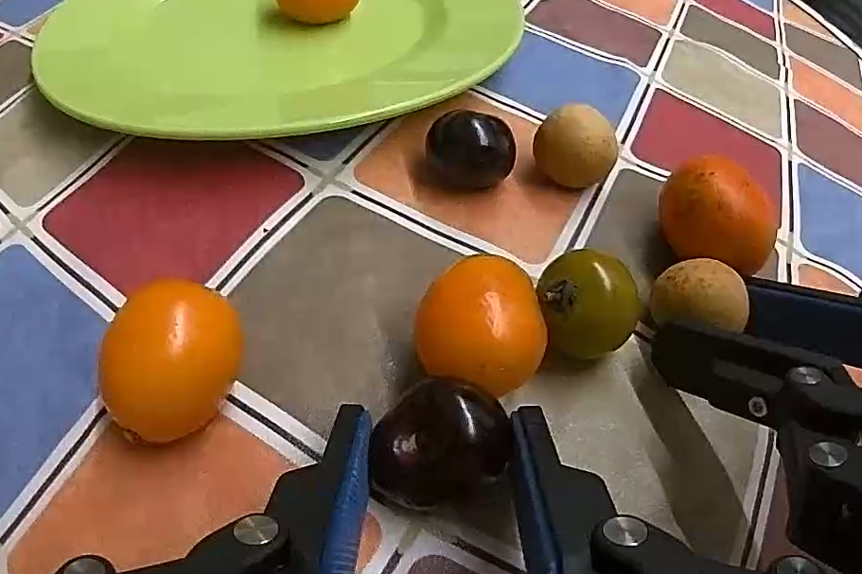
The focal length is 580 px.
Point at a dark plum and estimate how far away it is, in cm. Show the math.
Pixel: (440, 443)
Opposite edges: (441, 379), (441, 503)
Size in pixels = 503 - 379 = 124 px
Physical size ≈ 2.5 cm
Distance = focal length · physical size / size in pixels = 580 · 2.5 / 124 = 11.7 cm
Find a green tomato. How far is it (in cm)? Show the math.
Pixel: (589, 302)
Opposite edges: (578, 250), (604, 357)
Size in pixels = √((604 - 578)² + (357 - 250)²) = 110 px
Physical size ≈ 2.7 cm
Distance = focal length · physical size / size in pixels = 580 · 2.7 / 110 = 14.2 cm
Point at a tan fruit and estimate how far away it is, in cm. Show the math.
Pixel: (573, 146)
Opposite edges: (545, 118), (605, 177)
Size in pixels = √((605 - 545)² + (177 - 118)²) = 84 px
Physical size ≈ 2.8 cm
Distance = focal length · physical size / size in pixels = 580 · 2.8 / 84 = 19.3 cm
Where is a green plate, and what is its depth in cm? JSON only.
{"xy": [161, 76], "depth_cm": 20.4}
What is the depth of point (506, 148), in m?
0.178
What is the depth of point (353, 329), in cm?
14.8
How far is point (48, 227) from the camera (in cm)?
15.6
